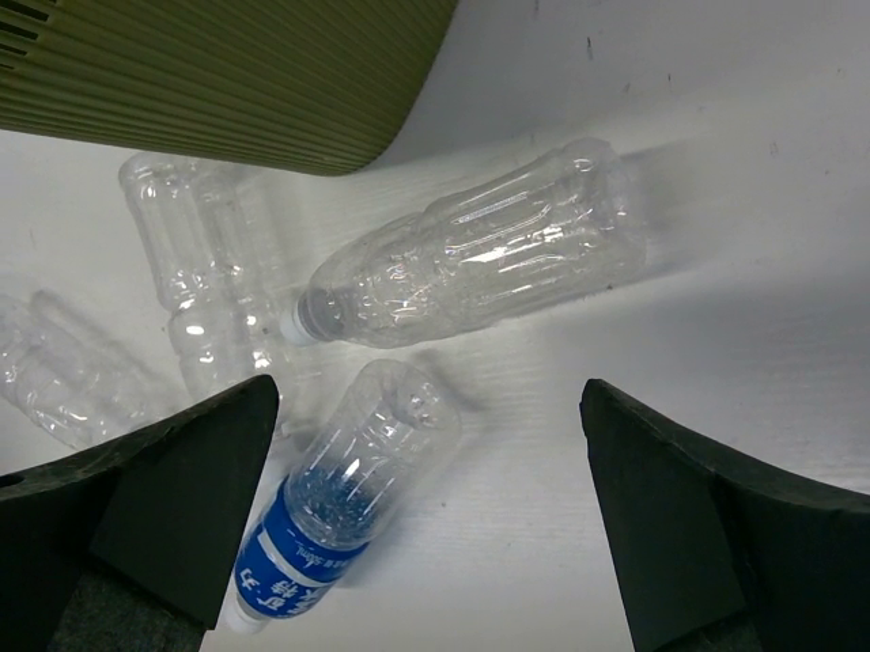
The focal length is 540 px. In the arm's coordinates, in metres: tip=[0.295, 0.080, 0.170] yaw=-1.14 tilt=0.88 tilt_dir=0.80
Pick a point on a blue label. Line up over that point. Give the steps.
Blue label: at (286, 571)
Going straight down, the gripper lands at: (550, 339)
Gap right in the picture: about -0.130 m
Gap up in the picture: about -0.130 m
Picture right, in the arm's axes = (cos(yaw), sin(yaw)) = (cos(-1.14), sin(-1.14)) = (0.418, -0.909)
Picture up, in the arm's axes = (-sin(yaw), cos(yaw)) = (0.909, 0.418)
Move = gap right * picture right + gap up * picture up = -0.130 * (0.418, -0.909) + (-0.130) * (0.909, 0.418) = (-0.173, 0.064) m
Goal = tip + move = (0.295, 0.080) + (-0.173, 0.064) = (0.122, 0.144) m
Length of the move = sqrt((-0.173)^2 + 0.064^2) = 0.184 m
Lined up before moving (within 0.02 m)? 0.184 >= 0.02, so no
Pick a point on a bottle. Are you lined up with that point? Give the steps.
Bottle: at (390, 433)
Going straight down, the gripper lands at: (550, 339)
Gap right in the picture: about -0.074 m
Gap up in the picture: about -0.050 m
Picture right, in the arm's axes = (cos(yaw), sin(yaw)) = (cos(-1.14), sin(-1.14)) = (0.418, -0.909)
Picture up, in the arm's axes = (-sin(yaw), cos(yaw)) = (0.909, 0.418)
Move = gap right * picture right + gap up * picture up = -0.074 * (0.418, -0.909) + (-0.050) * (0.909, 0.418) = (-0.076, 0.046) m
Goal = tip + move = (0.295, 0.080) + (-0.076, 0.046) = (0.219, 0.126) m
Length of the move = sqrt((-0.076)^2 + 0.046^2) = 0.089 m
Lined up (within 0.02 m)? 0.089 >= 0.02, so no
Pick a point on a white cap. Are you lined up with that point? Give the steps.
White cap: at (237, 617)
Going straight down, the gripper lands at: (550, 339)
Gap right in the picture: about -0.185 m
Gap up in the picture: about -0.181 m
Picture right, in the arm's axes = (cos(yaw), sin(yaw)) = (cos(-1.14), sin(-1.14)) = (0.418, -0.909)
Picture up, in the arm's axes = (-sin(yaw), cos(yaw)) = (0.909, 0.418)
Move = gap right * picture right + gap up * picture up = -0.185 * (0.418, -0.909) + (-0.181) * (0.909, 0.418) = (-0.242, 0.093) m
Goal = tip + move = (0.295, 0.080) + (-0.242, 0.093) = (0.053, 0.173) m
Length of the move = sqrt((-0.242)^2 + 0.093^2) = 0.259 m
Lined up (within 0.02 m)? 0.259 >= 0.02, so no
